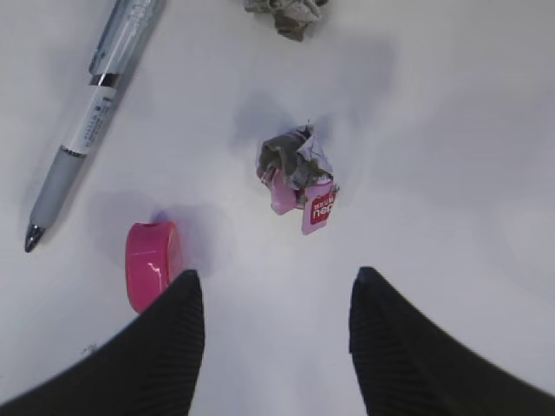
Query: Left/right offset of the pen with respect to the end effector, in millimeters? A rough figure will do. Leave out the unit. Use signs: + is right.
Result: -59
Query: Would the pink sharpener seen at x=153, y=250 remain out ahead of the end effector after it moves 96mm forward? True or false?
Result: False
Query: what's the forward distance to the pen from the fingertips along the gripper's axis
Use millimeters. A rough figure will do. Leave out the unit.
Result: 104
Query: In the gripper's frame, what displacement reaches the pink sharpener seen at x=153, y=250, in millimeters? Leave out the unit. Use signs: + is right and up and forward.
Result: [-52, -27, 59]
